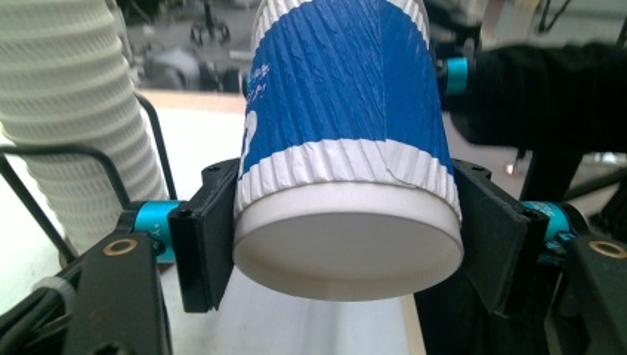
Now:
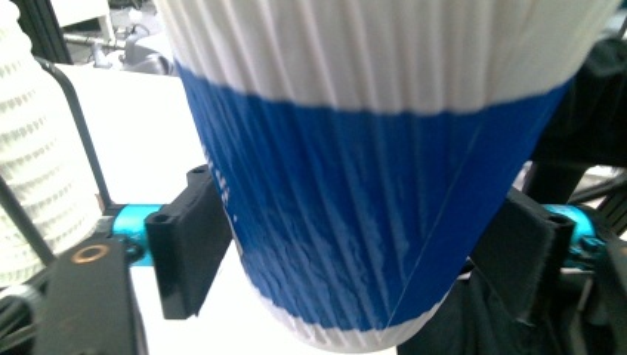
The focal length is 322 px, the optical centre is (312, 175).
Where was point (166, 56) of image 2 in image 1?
[182, 70]
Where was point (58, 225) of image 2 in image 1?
hidden
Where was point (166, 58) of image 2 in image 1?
[182, 72]
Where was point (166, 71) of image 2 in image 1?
[184, 86]
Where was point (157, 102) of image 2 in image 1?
[194, 117]
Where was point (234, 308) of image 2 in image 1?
hidden
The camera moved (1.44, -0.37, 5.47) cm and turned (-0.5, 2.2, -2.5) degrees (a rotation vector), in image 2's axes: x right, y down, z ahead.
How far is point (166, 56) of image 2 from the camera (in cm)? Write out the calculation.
Match in image 1: (182, 70)
Lens distortion: small
Without the rotation = (182, 70) rotated by (0.5, -2.2, 2.5) degrees = (172, 59)
Shift in x = 172 - 166 = 6 px, too small to triangulate
Depth ≈ 170.1 cm
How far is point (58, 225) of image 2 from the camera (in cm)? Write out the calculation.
Match in image 1: hidden, so can't triangulate
Depth ≈ 19.3 cm
